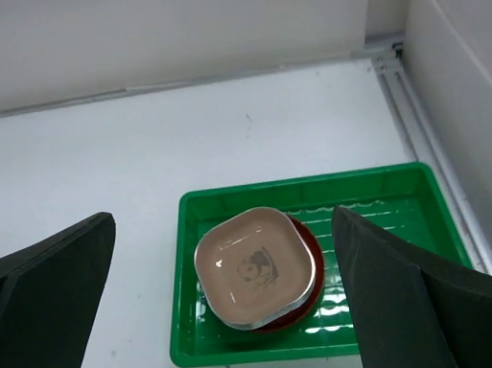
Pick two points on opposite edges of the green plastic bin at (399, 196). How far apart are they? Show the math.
Physical span ≈ 23.9 cm
Edges: (303, 177), (326, 355)
Span in pixels = √((326 − 303)² + (355 − 177)²) = 179 px
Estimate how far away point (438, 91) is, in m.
0.65
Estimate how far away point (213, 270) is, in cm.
52.0
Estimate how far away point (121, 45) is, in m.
0.79
